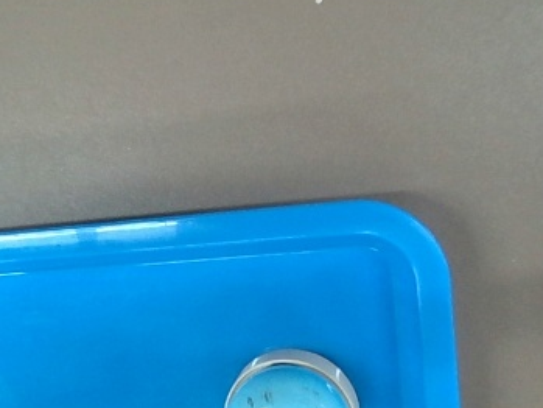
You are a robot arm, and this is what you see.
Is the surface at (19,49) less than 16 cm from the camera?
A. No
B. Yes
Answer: A
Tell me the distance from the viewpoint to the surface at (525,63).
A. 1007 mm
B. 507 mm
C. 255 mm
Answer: C
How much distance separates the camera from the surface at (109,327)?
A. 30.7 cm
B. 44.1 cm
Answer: A
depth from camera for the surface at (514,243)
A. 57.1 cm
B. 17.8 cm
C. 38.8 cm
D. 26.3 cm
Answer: D
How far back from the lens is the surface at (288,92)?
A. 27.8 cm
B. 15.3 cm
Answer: A
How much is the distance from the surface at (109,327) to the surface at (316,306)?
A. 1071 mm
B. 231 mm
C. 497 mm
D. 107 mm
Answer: D
